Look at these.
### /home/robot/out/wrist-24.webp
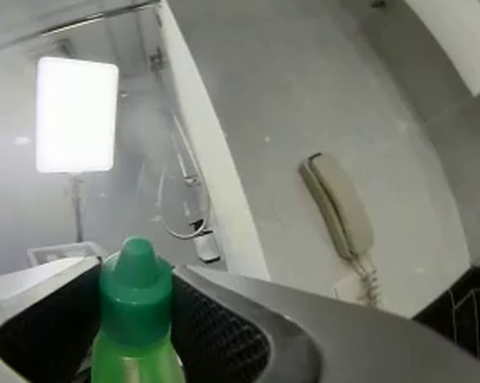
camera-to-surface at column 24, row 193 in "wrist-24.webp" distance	1072 mm
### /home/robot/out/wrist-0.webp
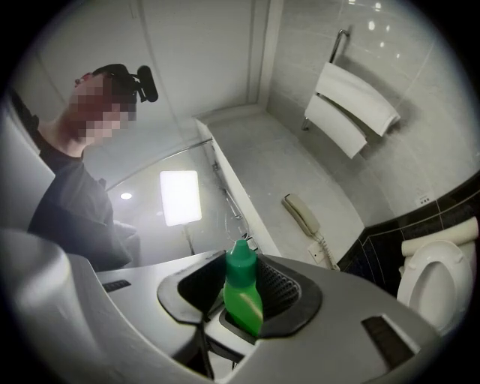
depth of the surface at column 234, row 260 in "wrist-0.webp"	101 mm
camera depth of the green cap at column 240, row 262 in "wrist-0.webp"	100 mm
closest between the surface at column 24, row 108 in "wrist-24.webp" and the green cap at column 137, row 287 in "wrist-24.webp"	The green cap at column 137, row 287 in "wrist-24.webp"
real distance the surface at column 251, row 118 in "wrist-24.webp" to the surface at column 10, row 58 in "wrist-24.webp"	1179 mm
